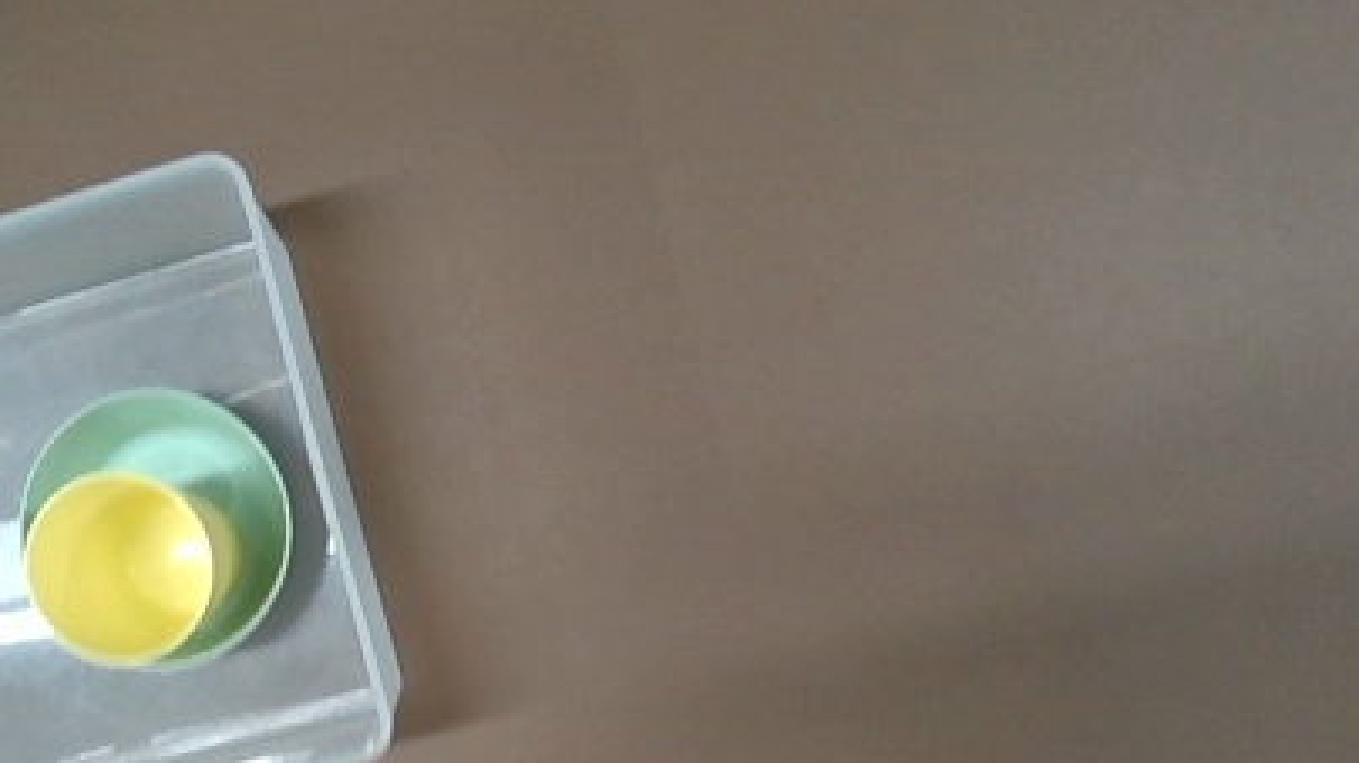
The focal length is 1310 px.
[request] How wide does the small yellow plastic cup at (129, 559) measure?
[reply] 8.1 centimetres
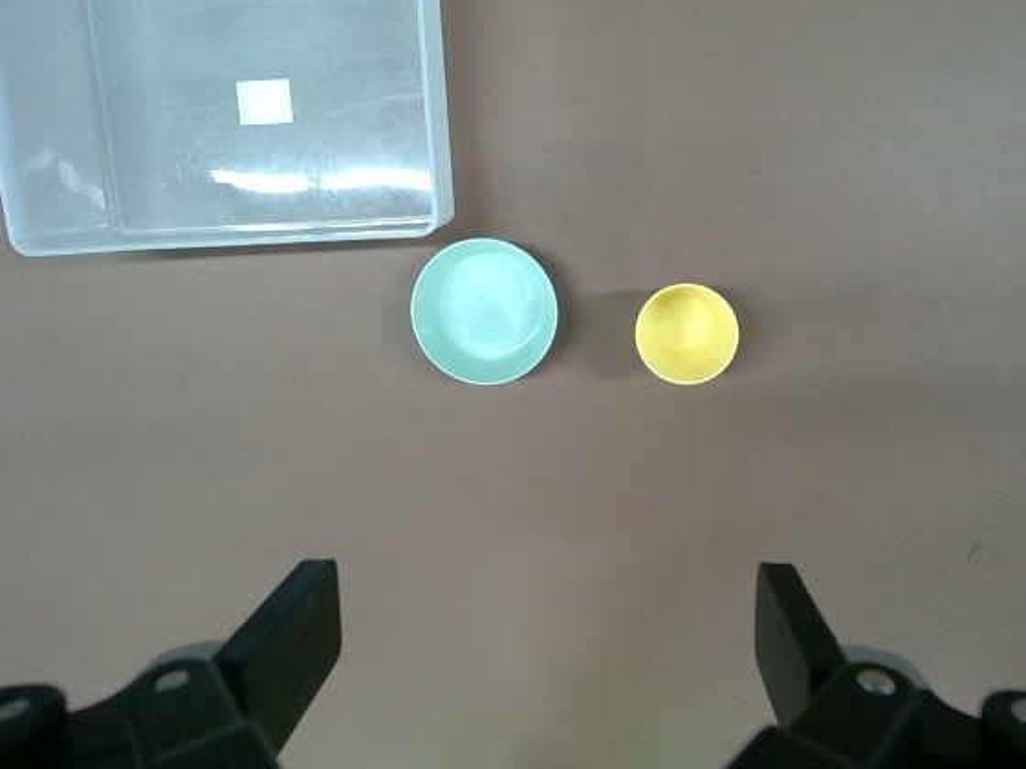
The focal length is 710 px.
[request] How wide does the pale mint-green bowl at (482, 301) measure?
[reply] 12.0 centimetres
